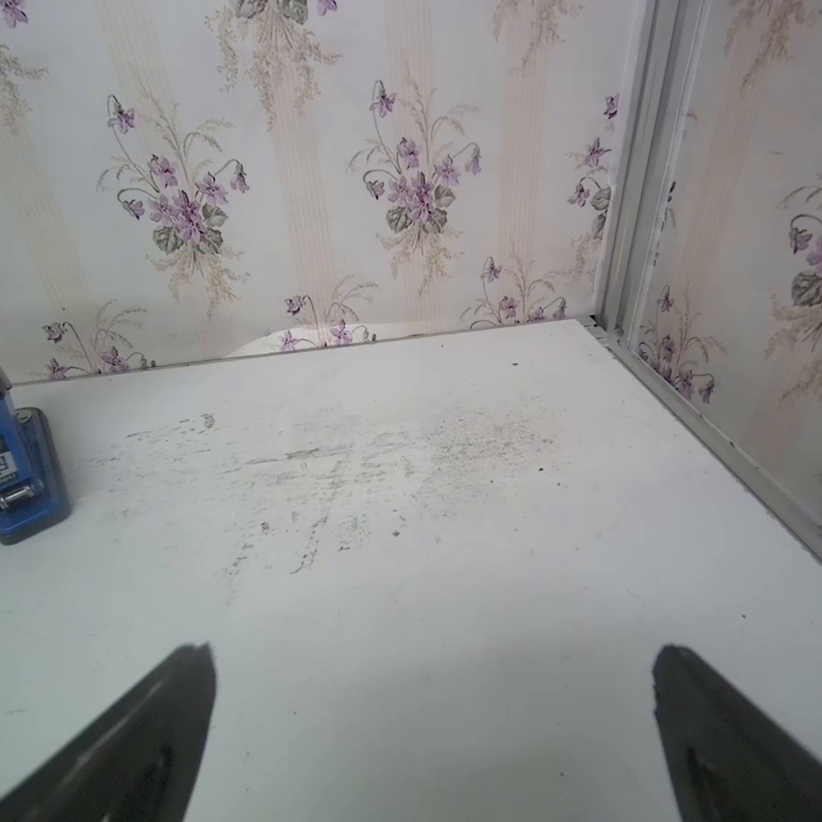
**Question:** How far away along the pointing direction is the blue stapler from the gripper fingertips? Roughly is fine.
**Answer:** Still 18 cm.

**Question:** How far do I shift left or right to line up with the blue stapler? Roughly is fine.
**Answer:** Around 26 cm to the left.

